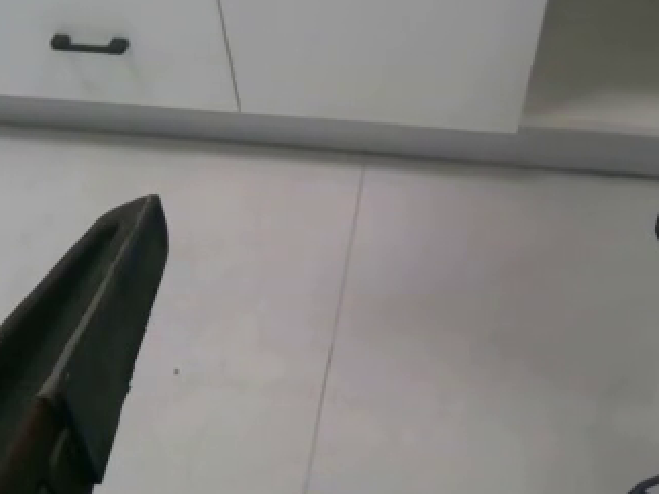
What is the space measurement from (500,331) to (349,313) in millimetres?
191

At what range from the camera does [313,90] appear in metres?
0.892

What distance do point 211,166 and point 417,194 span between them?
12.41 inches

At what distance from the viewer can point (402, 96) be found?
88.0 cm

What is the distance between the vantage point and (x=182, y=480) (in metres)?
0.717

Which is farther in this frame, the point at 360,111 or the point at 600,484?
the point at 360,111

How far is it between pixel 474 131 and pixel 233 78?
334 millimetres

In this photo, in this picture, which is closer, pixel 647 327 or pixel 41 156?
pixel 647 327

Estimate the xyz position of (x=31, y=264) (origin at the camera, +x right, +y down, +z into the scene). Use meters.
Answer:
(-0.400, 0.023, 0.911)

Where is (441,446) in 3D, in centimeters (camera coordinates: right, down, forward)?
(12.4, 22.1, 73.1)

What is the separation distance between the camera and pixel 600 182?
0.978m

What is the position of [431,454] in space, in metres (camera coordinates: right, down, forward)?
(0.111, 0.228, 0.724)

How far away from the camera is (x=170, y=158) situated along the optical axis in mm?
1034

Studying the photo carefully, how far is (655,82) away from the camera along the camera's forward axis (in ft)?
3.014

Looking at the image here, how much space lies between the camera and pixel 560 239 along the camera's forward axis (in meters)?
0.913

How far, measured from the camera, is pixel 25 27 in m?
0.884

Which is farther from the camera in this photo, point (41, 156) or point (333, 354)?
point (41, 156)

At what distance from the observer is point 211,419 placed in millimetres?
761

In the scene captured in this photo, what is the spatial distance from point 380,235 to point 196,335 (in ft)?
0.923

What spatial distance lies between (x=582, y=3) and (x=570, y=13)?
0.123ft

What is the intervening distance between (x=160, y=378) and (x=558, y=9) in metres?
0.809
